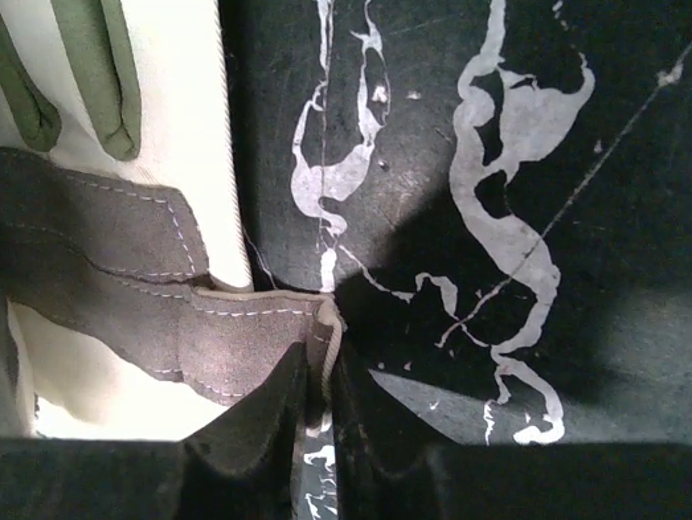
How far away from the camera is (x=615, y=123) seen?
3.60 inches

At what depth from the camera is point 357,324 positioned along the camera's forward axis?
14.2 centimetres

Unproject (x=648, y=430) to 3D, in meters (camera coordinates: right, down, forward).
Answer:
(0.069, 0.039, 0.117)

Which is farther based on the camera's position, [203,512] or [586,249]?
[586,249]

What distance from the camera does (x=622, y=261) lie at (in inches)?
4.02

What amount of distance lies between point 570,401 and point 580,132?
0.064 m

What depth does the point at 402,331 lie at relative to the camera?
0.446 ft

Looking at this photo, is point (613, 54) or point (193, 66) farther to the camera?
point (193, 66)

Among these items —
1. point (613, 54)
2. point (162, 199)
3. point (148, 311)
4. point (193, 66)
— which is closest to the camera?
point (613, 54)

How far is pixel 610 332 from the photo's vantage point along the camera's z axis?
0.110m

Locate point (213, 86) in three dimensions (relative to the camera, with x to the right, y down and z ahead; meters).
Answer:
(-0.030, -0.039, 0.117)

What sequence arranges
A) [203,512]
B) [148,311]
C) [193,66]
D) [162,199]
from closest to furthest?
[203,512]
[193,66]
[162,199]
[148,311]

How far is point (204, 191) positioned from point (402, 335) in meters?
0.064

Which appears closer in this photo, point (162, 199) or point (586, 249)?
point (586, 249)

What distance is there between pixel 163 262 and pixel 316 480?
10.1 cm

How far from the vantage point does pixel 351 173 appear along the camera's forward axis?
0.120 metres

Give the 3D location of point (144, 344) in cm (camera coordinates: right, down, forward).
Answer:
(-6.7, 2.8, 16.9)

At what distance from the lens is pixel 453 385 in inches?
5.39

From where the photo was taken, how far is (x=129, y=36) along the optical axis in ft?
0.384

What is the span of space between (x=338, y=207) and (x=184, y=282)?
0.179 ft

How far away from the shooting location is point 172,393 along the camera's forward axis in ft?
0.589
